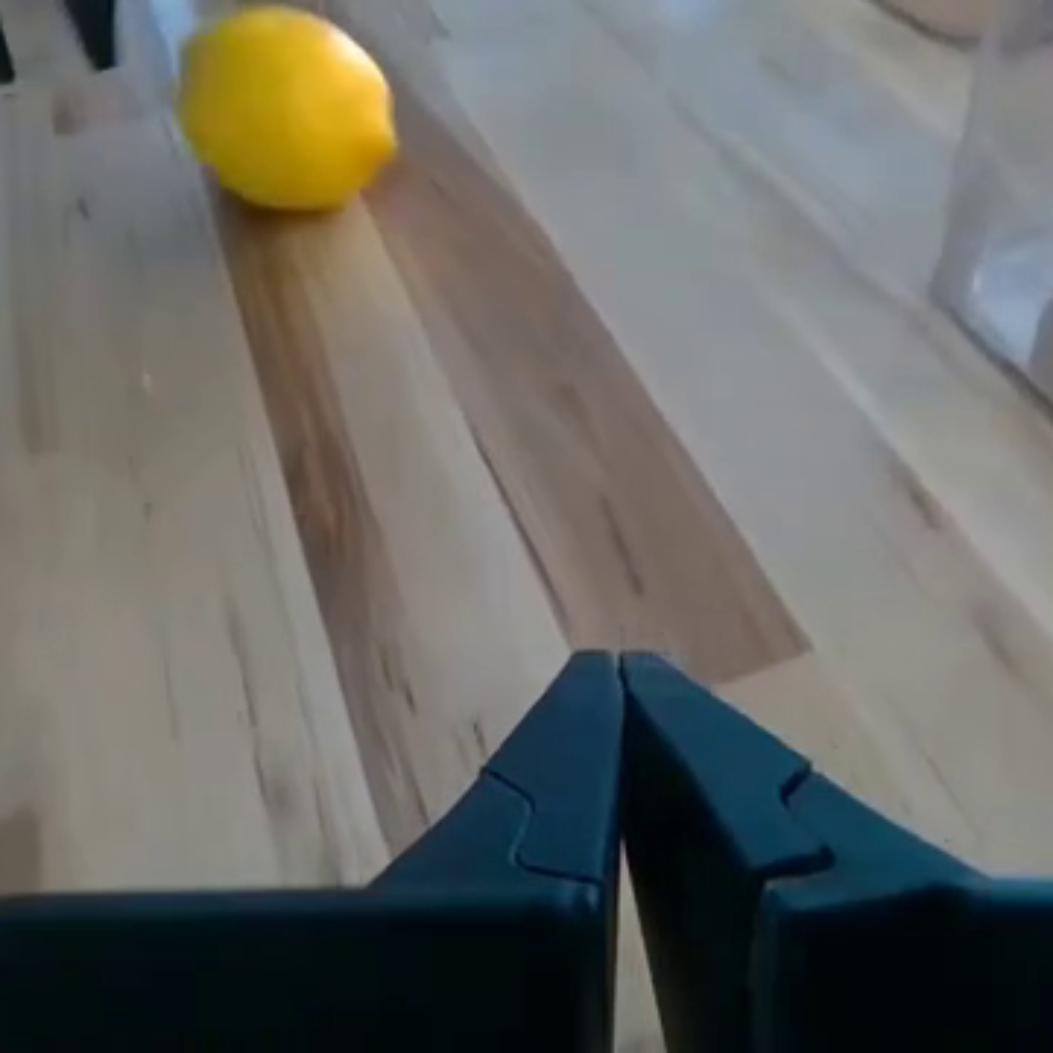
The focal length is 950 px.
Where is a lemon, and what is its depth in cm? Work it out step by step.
Location: (285, 100)
Edges: (179, 108), (390, 108)
Size in pixels = 390 - 179 = 211 px
Actual size: about 5.7 cm
Distance = focal length * actual size / size in pixels = 950 * 5.7 / 211 = 25.7 cm
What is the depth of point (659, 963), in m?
0.084
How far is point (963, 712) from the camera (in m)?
0.177
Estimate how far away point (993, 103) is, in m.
0.307
